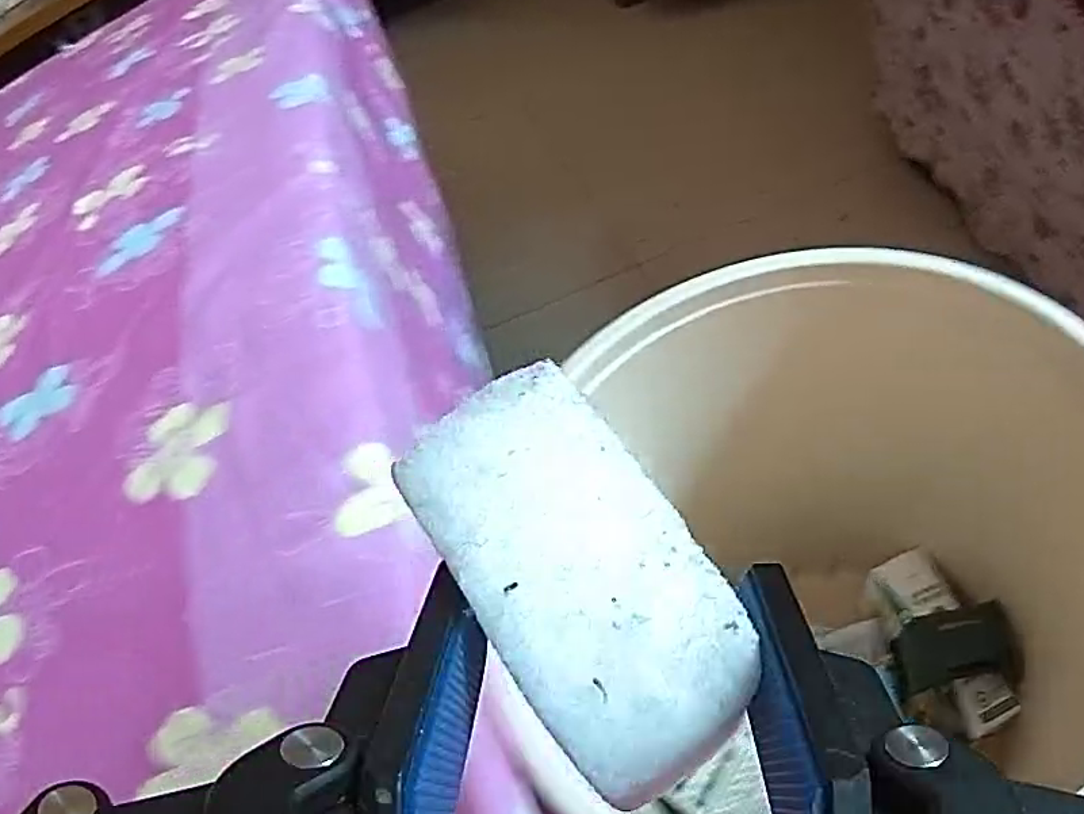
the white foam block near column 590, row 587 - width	29 mm
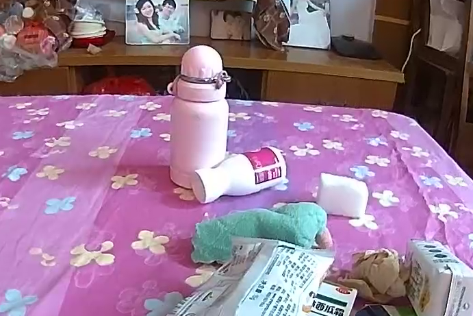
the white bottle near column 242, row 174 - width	49 mm
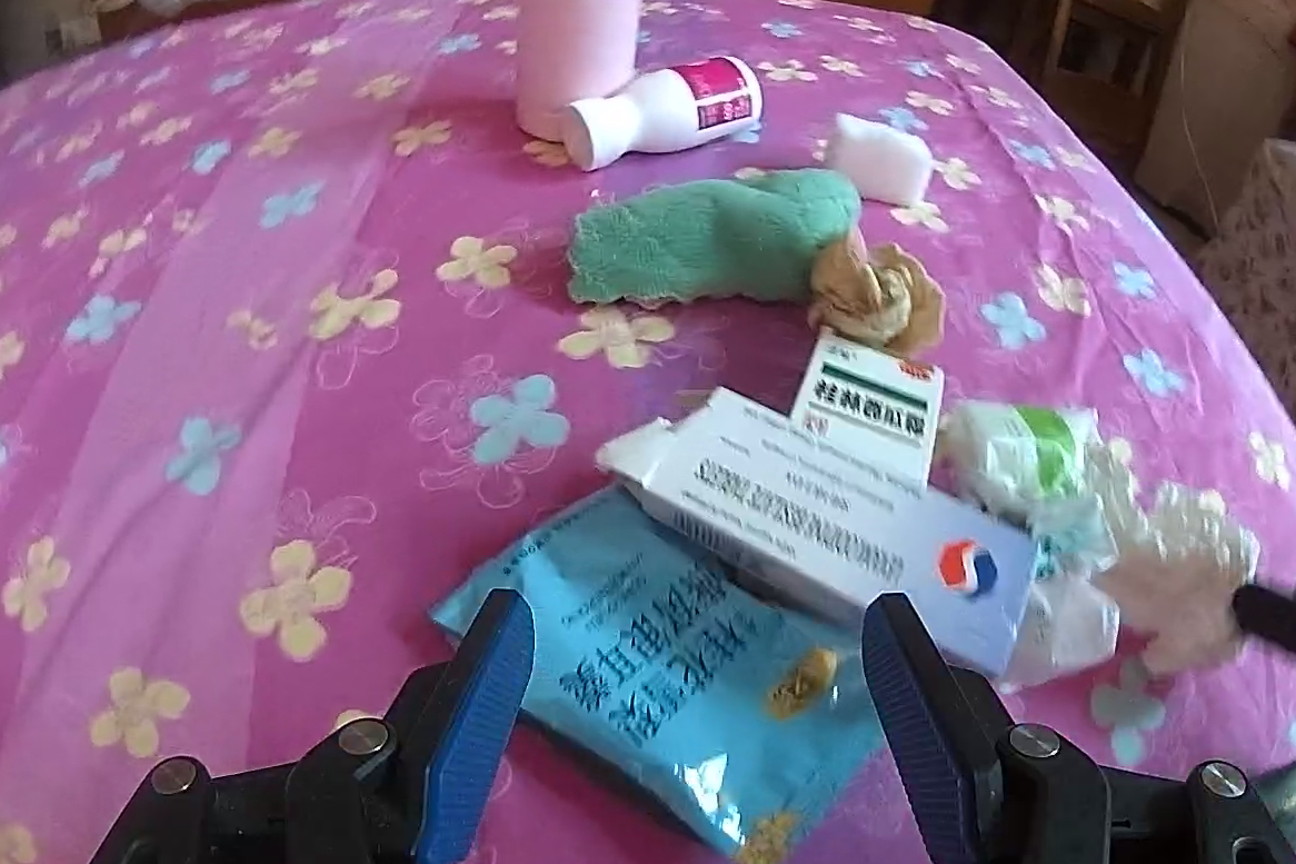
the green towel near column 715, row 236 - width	50 mm
